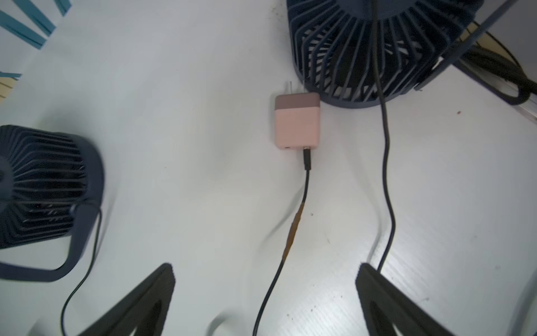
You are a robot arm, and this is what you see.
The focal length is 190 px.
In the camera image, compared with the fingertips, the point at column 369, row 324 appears lower.
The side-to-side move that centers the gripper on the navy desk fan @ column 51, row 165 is 23.5 centimetres left.
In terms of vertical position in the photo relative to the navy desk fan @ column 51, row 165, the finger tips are further down.
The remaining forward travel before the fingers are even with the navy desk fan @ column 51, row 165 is 12.0 centimetres.
